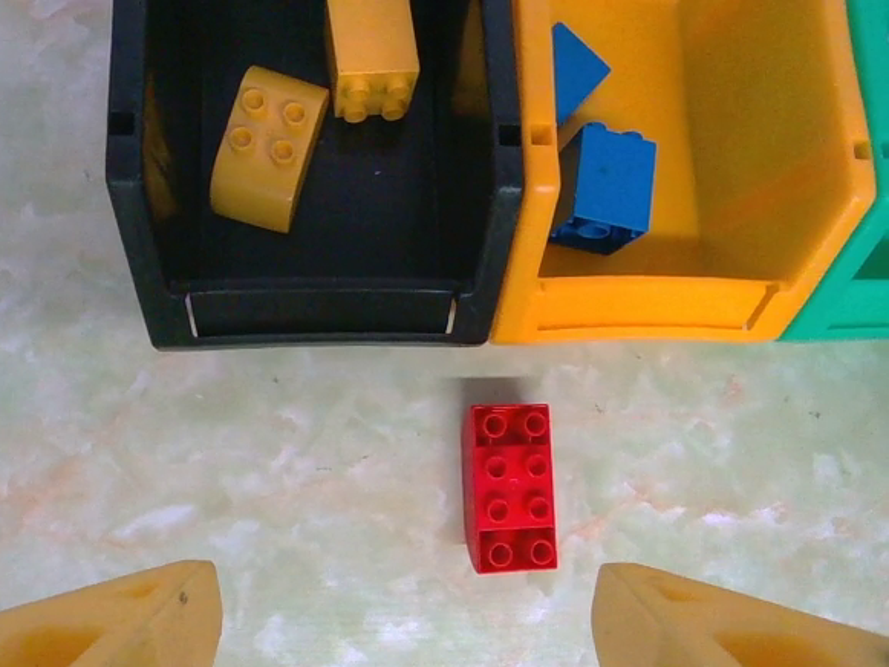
To move the yellow brick at (x=279, y=110) farther from the frame's centre, would a right or left pan of the camera help? Right
In a horizontally flipped copy of this photo, is the yellow brick at (x=279, y=110) to the right or left of the red Lego brick at (x=510, y=511)? Right
If you scatter-plot the objects' pixel coordinates on matplotlib's default y-up axes without inverting them, which of the red Lego brick at (x=510, y=511) or the yellow brick at (x=279, y=110) is plotted lower? The yellow brick
